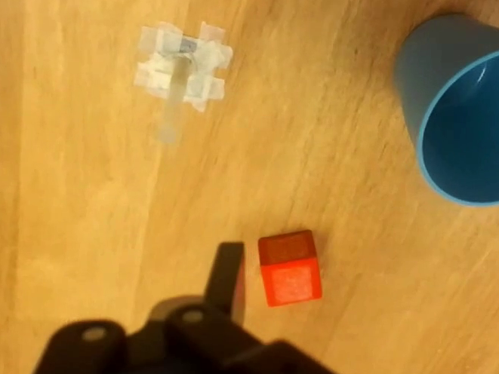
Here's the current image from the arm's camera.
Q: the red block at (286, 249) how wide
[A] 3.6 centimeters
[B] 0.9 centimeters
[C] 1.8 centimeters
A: [A]
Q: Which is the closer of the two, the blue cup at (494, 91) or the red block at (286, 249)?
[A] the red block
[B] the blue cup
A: [B]
